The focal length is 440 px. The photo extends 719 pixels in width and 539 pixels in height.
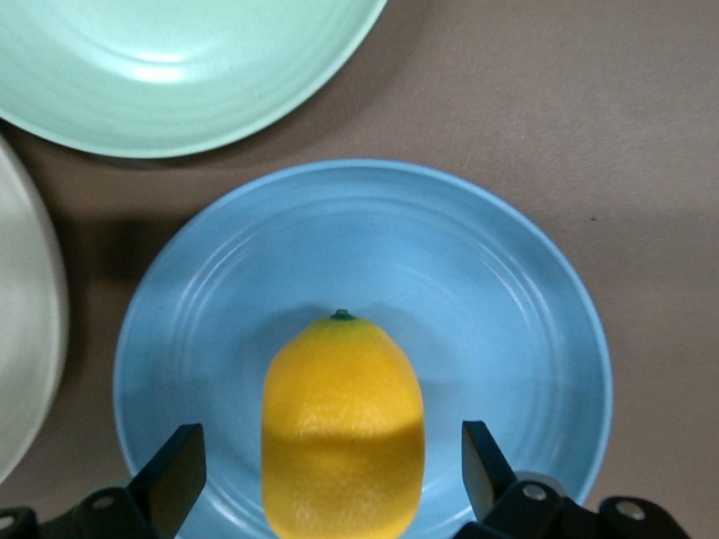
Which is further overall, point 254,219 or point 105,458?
point 105,458

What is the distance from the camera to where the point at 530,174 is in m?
0.18

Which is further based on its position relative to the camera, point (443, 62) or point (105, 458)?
point (105, 458)

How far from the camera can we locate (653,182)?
177 millimetres

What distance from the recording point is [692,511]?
0.20 meters

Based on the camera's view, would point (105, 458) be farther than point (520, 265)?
Yes

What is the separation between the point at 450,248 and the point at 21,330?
0.18m

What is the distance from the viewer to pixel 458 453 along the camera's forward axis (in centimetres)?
19.3

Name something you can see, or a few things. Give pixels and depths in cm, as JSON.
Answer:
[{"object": "blue plate", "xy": [529, 326], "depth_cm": 17.8}, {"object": "lemon", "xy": [343, 425], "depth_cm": 13.9}]

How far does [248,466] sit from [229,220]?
0.11m

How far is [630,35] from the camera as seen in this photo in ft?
0.55

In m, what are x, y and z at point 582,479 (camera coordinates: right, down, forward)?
(0.091, 0.086, 0.176)

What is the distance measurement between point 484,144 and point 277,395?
126mm

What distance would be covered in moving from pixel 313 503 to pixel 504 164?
5.69 inches

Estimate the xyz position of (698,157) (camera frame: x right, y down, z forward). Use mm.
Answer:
(138, -46, 175)

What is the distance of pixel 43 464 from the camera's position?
0.21m

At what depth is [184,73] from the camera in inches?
6.60

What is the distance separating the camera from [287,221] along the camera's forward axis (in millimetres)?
174
